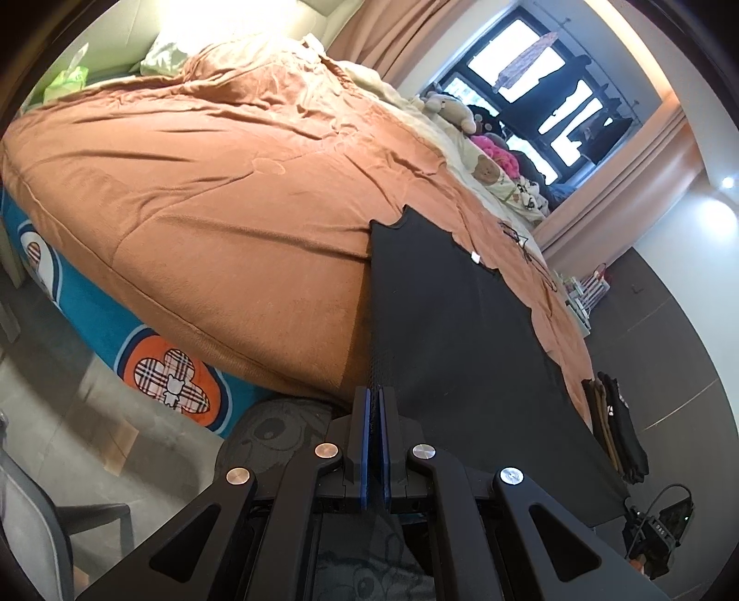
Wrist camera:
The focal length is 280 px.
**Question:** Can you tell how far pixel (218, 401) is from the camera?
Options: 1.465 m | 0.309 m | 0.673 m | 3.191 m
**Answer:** 0.309 m

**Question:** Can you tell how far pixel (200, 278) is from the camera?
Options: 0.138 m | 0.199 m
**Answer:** 0.199 m

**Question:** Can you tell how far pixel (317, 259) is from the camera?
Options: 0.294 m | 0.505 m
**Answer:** 0.294 m

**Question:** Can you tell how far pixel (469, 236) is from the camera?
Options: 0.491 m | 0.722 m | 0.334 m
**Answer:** 0.722 m

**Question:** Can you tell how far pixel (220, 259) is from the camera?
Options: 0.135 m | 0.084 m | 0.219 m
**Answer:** 0.219 m

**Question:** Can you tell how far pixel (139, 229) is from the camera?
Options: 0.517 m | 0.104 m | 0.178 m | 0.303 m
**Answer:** 0.178 m

